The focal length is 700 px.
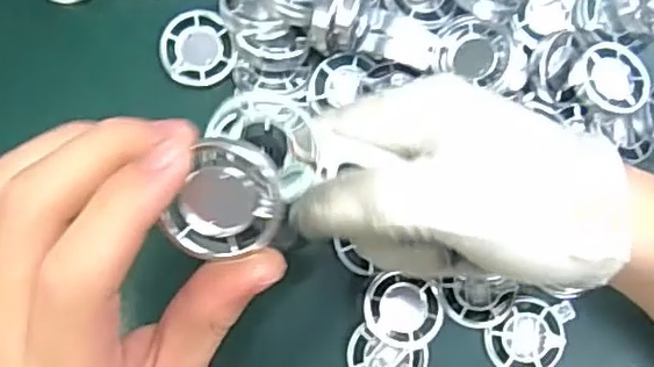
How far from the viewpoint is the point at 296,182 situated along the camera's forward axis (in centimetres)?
25.3

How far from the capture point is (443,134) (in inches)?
9.76

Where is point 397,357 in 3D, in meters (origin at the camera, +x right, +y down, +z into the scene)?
(0.036, 0.086, 0.352)

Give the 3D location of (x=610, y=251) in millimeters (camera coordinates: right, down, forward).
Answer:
(94, 22, 231)

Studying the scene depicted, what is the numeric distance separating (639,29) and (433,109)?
0.17 m

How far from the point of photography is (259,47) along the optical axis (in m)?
0.35

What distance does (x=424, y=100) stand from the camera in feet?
0.83

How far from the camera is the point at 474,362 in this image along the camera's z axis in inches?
13.96

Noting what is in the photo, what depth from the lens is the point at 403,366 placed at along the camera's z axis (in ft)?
1.16

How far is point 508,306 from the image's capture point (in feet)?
1.15

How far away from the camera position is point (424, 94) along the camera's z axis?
25.2 centimetres

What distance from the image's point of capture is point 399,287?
1.143 feet

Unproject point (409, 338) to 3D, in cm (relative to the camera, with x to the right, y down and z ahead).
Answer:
(4.1, 7.6, 34.8)
